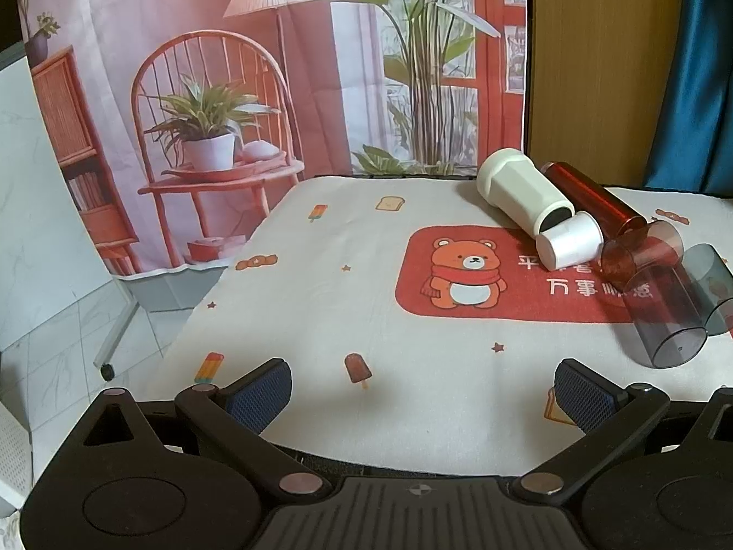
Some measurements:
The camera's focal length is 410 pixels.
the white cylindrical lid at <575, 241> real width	54 mm
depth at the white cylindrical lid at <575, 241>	464 mm
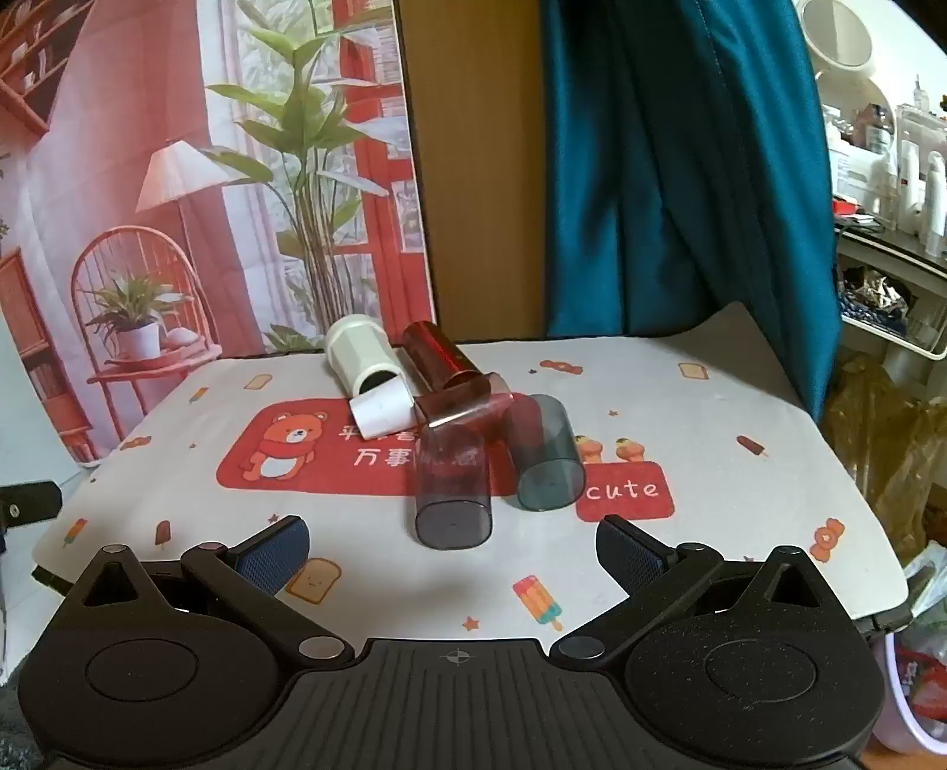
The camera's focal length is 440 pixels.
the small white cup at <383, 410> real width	68 mm
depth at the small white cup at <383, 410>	473 mm
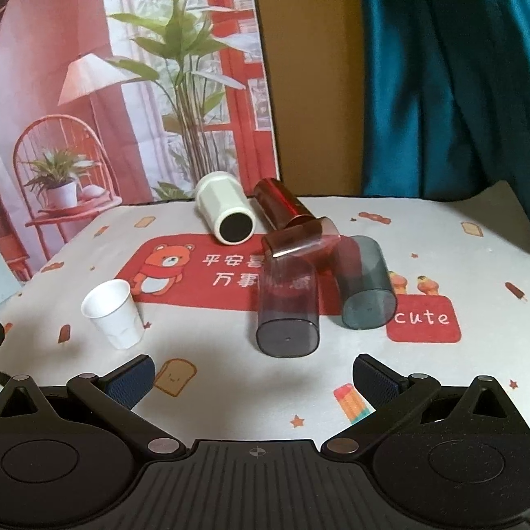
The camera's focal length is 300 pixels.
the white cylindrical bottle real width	74 mm
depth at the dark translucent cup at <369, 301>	293 mm
